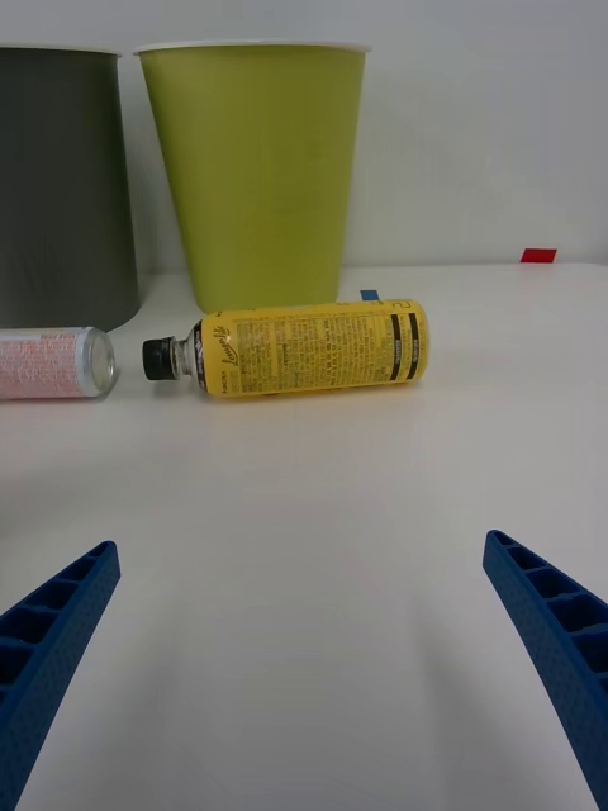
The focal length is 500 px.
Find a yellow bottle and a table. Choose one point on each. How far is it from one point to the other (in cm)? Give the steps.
Yellow bottle: pixel (310, 347), depth: about 34.6 cm
Table: pixel (305, 508), depth: about 28.3 cm
Gap across the image: about 9.9 cm
Depth gap = 34.6 - 28.3 = 6.3 cm
Total distance = sqrt(gap across the image^2 + depth gap^2) = sqrt(9.9^2 + 6.3^2) = 11.7 cm
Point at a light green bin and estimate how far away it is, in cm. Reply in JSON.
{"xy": [255, 164], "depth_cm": 40.5}
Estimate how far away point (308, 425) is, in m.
0.35
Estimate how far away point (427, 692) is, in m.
0.20
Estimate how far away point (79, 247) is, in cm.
42.4
